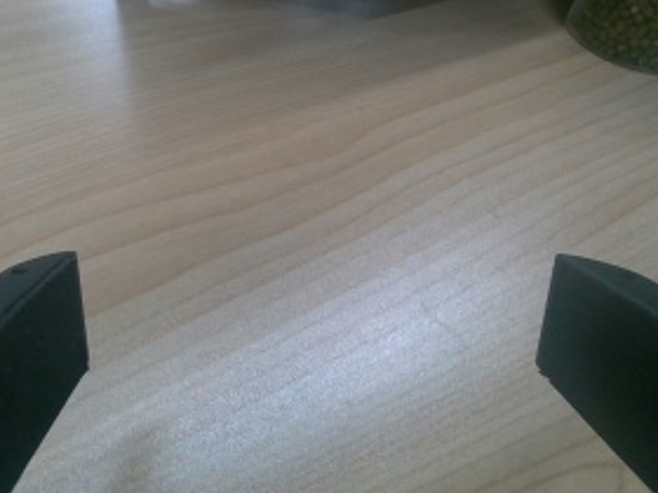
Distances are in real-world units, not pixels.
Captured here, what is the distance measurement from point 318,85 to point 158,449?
150 mm

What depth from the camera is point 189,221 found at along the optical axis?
0.16m

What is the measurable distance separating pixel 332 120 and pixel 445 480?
128 mm

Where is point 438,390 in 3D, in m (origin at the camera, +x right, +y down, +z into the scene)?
(0.028, 0.038, 0.139)

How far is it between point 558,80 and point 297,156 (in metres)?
0.12

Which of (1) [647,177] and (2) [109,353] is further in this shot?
(1) [647,177]

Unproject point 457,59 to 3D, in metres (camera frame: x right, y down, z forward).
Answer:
(0.055, -0.082, 0.231)

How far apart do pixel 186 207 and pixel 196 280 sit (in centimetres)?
2.8

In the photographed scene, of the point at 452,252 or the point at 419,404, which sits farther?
the point at 452,252

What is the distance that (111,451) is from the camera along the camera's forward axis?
0.384ft

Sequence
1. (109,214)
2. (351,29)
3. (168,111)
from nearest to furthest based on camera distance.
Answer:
(109,214)
(168,111)
(351,29)

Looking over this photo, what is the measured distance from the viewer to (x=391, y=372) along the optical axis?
0.14m

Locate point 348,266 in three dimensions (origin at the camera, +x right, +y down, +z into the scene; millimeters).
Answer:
(6, 6, 158)

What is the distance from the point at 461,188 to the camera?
183 mm

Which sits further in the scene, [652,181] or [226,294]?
[652,181]

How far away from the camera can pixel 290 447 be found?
125 millimetres

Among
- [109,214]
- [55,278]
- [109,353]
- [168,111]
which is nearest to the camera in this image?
[55,278]

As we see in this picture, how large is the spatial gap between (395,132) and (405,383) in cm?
9.9

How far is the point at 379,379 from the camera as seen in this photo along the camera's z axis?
138 millimetres

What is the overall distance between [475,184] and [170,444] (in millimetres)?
131

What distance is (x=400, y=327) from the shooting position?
0.486 ft

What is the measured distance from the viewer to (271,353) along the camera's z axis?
0.452 feet

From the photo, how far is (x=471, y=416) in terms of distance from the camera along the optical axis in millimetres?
135
